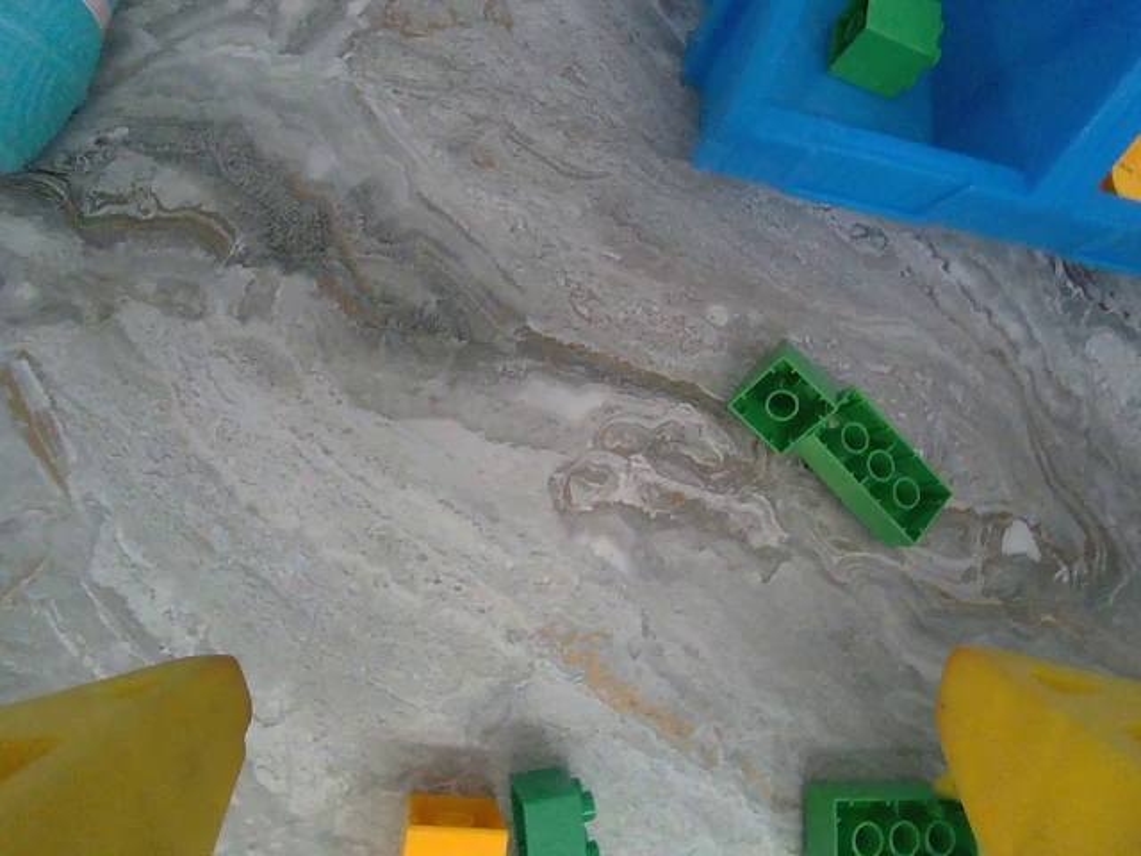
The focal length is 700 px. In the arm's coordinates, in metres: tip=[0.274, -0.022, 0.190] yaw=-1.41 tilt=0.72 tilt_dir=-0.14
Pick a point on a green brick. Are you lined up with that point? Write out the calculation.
Green brick: at (853, 819)
Where the gripper would land, going straight down: (469, 631)
Gap right in the picture ≈ 0.147 m
Gap up in the picture ≈ -0.070 m
Picture right, in the arm's axes = (cos(yaw), sin(yaw)) = (cos(-1.41), sin(-1.41)) = (0.160, -0.987)
Picture up, in the arm's axes = (-sin(yaw), cos(yaw)) = (0.987, 0.160)
Move = gap right × picture right + gap up × picture up = 0.147 × (0.160, -0.987) + (-0.070) × (0.987, 0.160) = (-0.046, -0.156) m
New position = tip + move = (0.274, -0.022) + (-0.046, -0.156) = (0.228, -0.178) m
Distance to move = √((-0.046)² + (-0.156)²) = 0.163 m
Lined up (within 0.02 m)? 0.163 ≥ 0.02, so no
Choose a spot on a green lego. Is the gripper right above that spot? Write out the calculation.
Green lego: at (885, 40)
Where the gripper would land, going straight down: (469, 631)
Gap right in the picture ≈ 0.175 m
Gap up in the picture ≈ 0.260 m
Picture right, in the arm's axes = (cos(yaw), sin(yaw)) = (cos(-1.41), sin(-1.41)) = (0.160, -0.987)
Picture up, in the arm's axes = (-sin(yaw), cos(yaw)) = (0.987, 0.160)
Move = gap right × picture right + gap up × picture up = 0.175 × (0.160, -0.987) + 0.260 × (0.987, 0.160) = (0.285, -0.131) m
New position = tip + move = (0.274, -0.022) + (0.285, -0.131) = (0.559, -0.153) m
Distance to move = √(0.285² + (-0.131)²) = 0.314 m
Lined up (within 0.02 m)? 0.314 ≥ 0.02, so no
